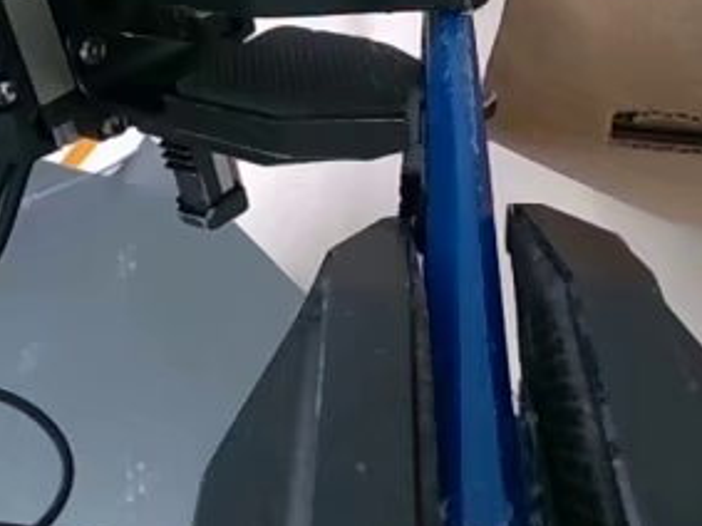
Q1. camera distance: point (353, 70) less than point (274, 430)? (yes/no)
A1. no

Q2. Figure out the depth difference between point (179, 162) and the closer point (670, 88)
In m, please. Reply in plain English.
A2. Close to 0.074 m.

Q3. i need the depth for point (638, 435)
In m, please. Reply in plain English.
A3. It's roughly 0.064 m from the lens.

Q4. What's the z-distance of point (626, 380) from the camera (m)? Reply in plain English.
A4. I'd estimate 0.067 m.

